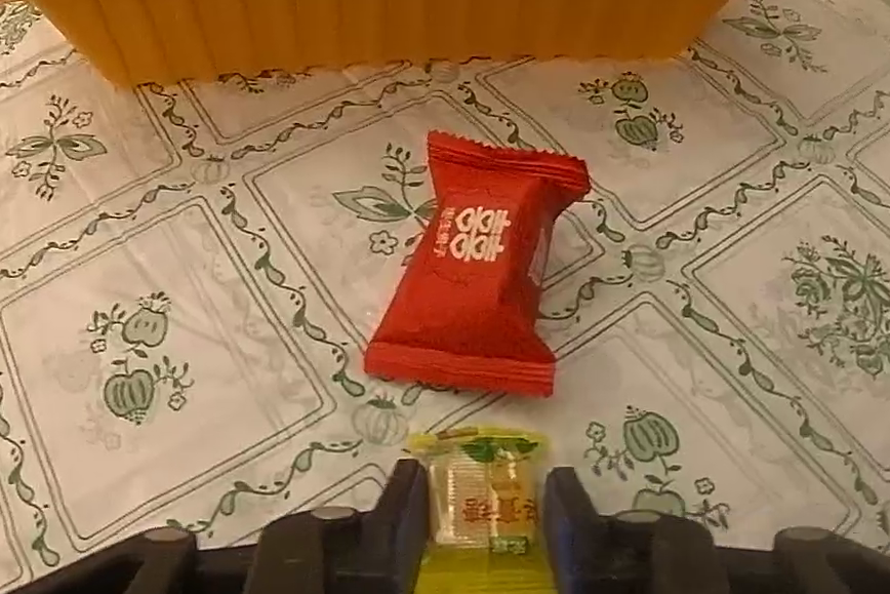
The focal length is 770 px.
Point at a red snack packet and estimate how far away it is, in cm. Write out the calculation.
Pixel: (475, 265)
Edge pixels: (454, 390), (500, 147)
Size in pixels = √((500 - 454)² + (390 - 147)²) = 247 px
True size ≈ 6.3 cm
Depth = focal length × true size / size in pixels = 770 × 6.3 / 247 = 19.6 cm
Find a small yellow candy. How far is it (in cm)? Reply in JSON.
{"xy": [480, 520], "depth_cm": 13.7}
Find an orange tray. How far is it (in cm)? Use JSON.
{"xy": [397, 6], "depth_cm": 22.7}
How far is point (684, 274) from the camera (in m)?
0.212
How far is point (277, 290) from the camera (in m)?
0.201
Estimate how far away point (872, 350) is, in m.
0.200
